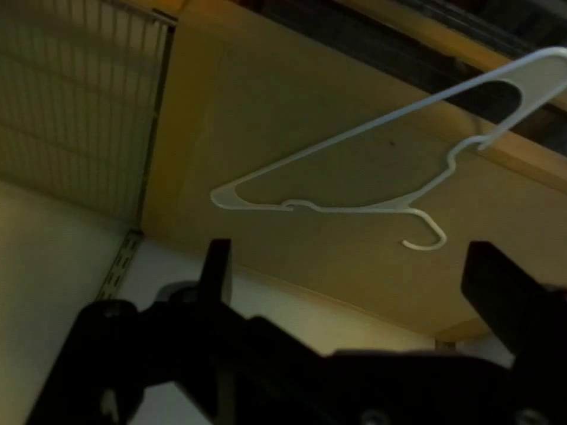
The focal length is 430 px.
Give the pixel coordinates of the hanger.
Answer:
(395, 206)

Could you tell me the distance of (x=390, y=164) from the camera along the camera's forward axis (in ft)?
1.490

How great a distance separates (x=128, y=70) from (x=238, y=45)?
0.416 feet

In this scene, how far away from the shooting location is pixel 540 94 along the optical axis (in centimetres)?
35.0

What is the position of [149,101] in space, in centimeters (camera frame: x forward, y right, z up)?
(45.4, -14.3, 11.8)

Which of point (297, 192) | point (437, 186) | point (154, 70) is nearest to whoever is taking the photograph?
point (154, 70)

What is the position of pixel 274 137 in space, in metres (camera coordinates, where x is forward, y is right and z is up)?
(0.453, -0.010, 0.079)

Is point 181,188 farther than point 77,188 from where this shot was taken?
No

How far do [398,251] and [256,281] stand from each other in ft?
0.879

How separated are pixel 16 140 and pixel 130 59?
25.6 cm

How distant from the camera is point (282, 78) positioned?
390mm

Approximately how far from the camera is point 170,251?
716 mm

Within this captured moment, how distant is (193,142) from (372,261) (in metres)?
0.303

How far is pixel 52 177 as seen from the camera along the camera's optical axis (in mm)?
614

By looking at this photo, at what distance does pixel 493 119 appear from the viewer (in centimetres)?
39.2

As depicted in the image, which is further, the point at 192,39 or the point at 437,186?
the point at 437,186

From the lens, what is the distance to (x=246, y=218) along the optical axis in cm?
59.1

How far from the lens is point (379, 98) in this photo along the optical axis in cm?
38.9
